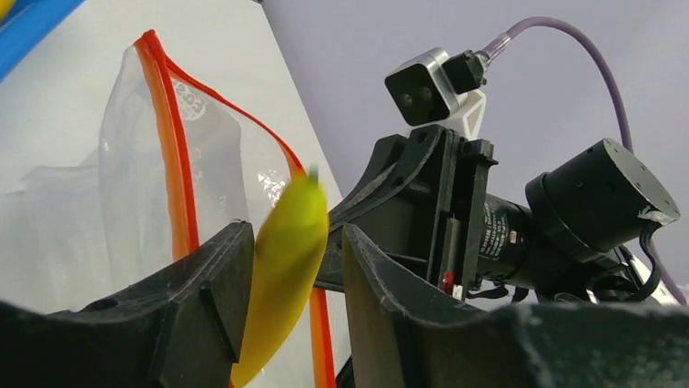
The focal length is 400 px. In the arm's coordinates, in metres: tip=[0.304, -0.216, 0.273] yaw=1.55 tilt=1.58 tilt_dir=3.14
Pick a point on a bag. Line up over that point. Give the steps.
Bag: at (137, 192)
Where the gripper would land: (295, 229)
Offset right in the image ≈ 0.033 m, ignoring height (the point only appears left of the landing spot because of the viewpoint)
Offset up in the image ≈ 0.143 m
Image right, in the arm's axes = (cos(yaw), sin(yaw)) = (cos(1.55), sin(1.55)) = (0.021, 1.000)
Image up, in the arm's axes = (-sin(yaw), cos(yaw)) = (-1.000, 0.021)
Move = offset right · image right + offset up · image up = 0.033 · (0.021, 1.000) + 0.143 · (-1.000, 0.021) = (-0.142, 0.036) m
Goal = tip + move = (0.304, -0.216) + (-0.142, 0.036) = (0.162, -0.180) m
Distance to move = √((-0.142)² + 0.036²) = 0.146 m
Lined up to begin with (within 0.02 m)? 0.146 ≥ 0.02, so no
